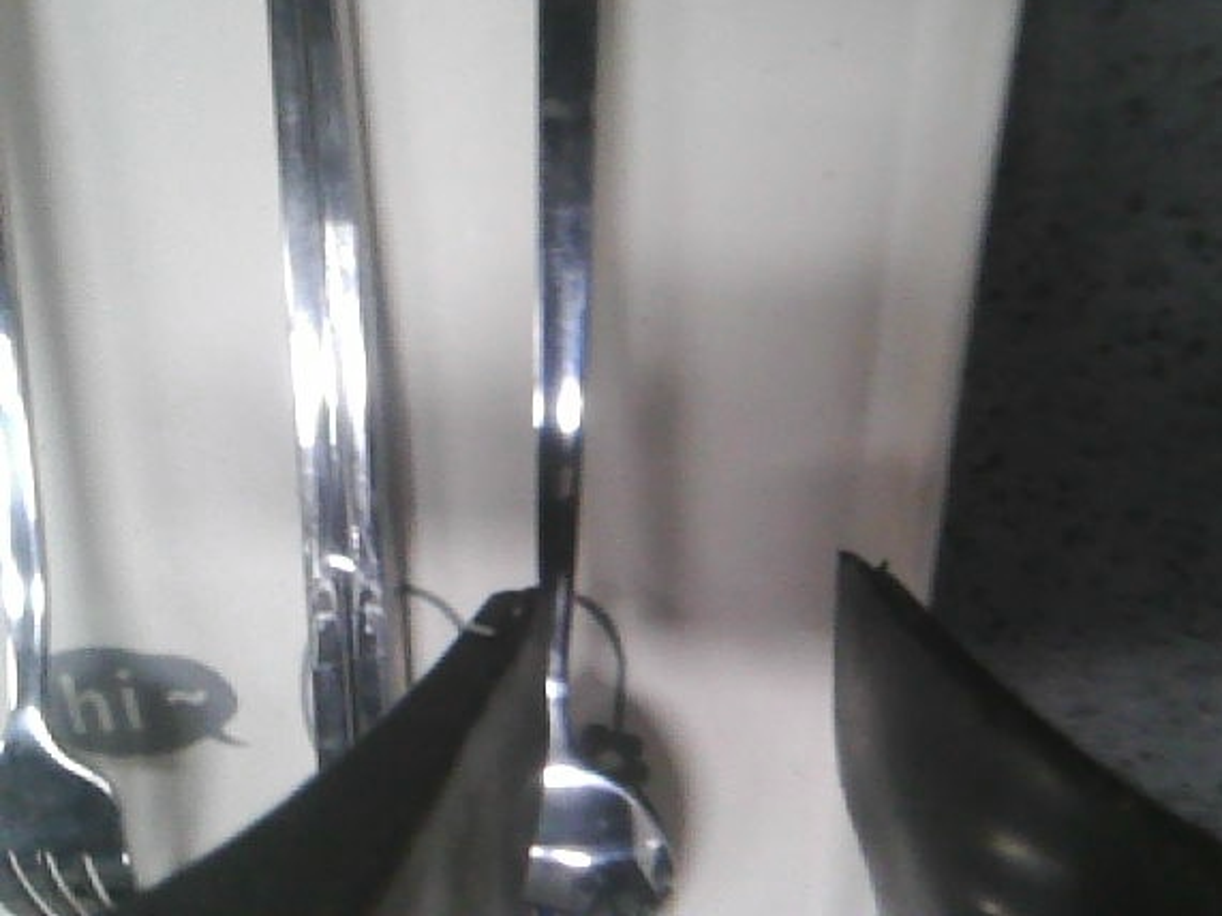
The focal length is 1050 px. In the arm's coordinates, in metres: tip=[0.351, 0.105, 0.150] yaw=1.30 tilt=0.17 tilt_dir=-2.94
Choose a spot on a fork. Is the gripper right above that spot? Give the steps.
Fork: at (65, 867)
Where the gripper would land: (720, 548)
Offset right in the picture ~ -0.097 m
Offset up in the picture ~ -0.046 m
Picture right, in the arm's axes = (cos(yaw), sin(yaw)) = (cos(1.30), sin(1.30)) = (0.267, 0.964)
Picture up, in the arm's axes = (-sin(yaw), cos(yaw)) = (-0.964, 0.267)
Move = offset right * picture right + offset up * picture up = -0.097 * (0.267, 0.964) + (-0.046) * (-0.964, 0.267) = (0.018, -0.106) m
New position = tip + move = (0.351, 0.105) + (0.018, -0.106) = (0.369, -0.001) m
Length of the move = sqrt(0.018**2 + (-0.106)**2) = 0.108 m
Lined up (within 0.02 m)? 0.108 >= 0.02, so no
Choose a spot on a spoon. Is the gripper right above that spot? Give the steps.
Spoon: at (602, 852)
Where the gripper would land: (720, 548)
Offset right in the picture ~ -0.018 m
Offset up in the picture ~ -0.050 m
Picture right, in the arm's axes = (cos(yaw), sin(yaw)) = (cos(1.30), sin(1.30)) = (0.267, 0.964)
Picture up, in the arm's axes = (-sin(yaw), cos(yaw)) = (-0.964, 0.267)
Move = offset right * picture right + offset up * picture up = -0.018 * (0.267, 0.964) + (-0.050) * (-0.964, 0.267) = (0.043, -0.031) m
New position = tip + move = (0.351, 0.105) + (0.043, -0.031) = (0.394, 0.074) m
Length of the move = sqrt(0.043**2 + (-0.031)**2) = 0.053 m
Lined up (within 0.02 m)? 0.053 >= 0.02, so no
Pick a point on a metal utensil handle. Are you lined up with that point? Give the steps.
Metal utensil handle: at (326, 200)
Where the gripper would land: (720, 548)
Offset right in the picture ~ -0.050 m
Offset up in the picture ~ 0.050 m
Picture right, in the arm's axes = (cos(yaw), sin(yaw)) = (cos(1.30), sin(1.30)) = (0.267, 0.964)
Picture up, in the arm's axes = (-sin(yaw), cos(yaw)) = (-0.964, 0.267)
Move = offset right * picture right + offset up * picture up = -0.050 * (0.267, 0.964) + 0.050 * (-0.964, 0.267) = (-0.062, -0.035) m
New position = tip + move = (0.351, 0.105) + (-0.062, -0.035) = (0.289, 0.070) m
Length of the move = sqrt((-0.062)**2 + (-0.035)**2) = 0.071 m
Lined up (within 0.02 m)? 0.071 >= 0.02, so no
